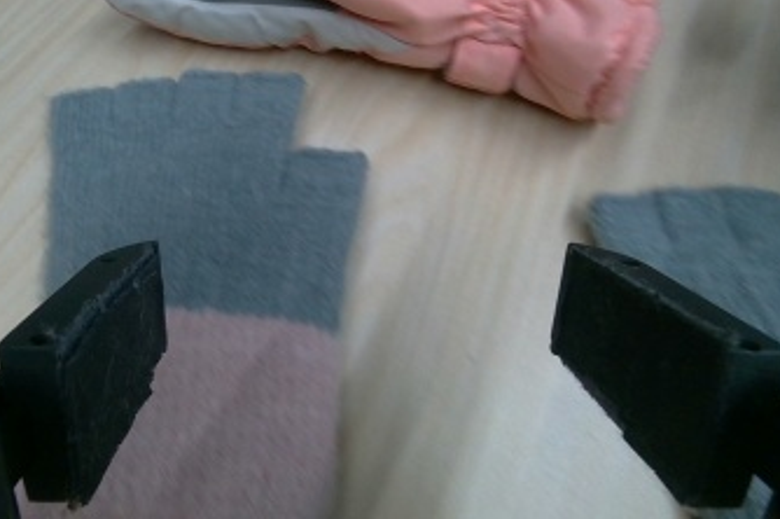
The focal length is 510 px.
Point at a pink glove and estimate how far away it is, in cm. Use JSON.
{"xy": [533, 26], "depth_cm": 16.5}
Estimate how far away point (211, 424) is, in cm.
13.0
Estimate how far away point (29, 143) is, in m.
0.188
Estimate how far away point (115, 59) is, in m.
0.208
